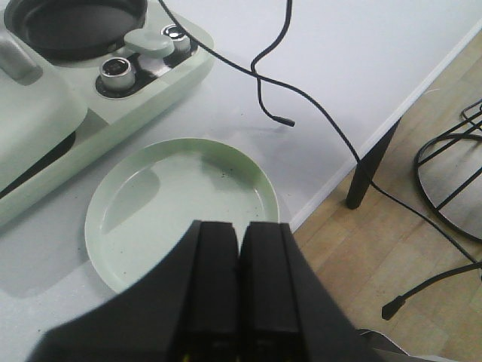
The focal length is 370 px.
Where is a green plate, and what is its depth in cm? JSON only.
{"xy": [179, 181], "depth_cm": 39.9}
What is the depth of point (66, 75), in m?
0.41
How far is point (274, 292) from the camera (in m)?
0.08
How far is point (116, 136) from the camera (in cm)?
38.9
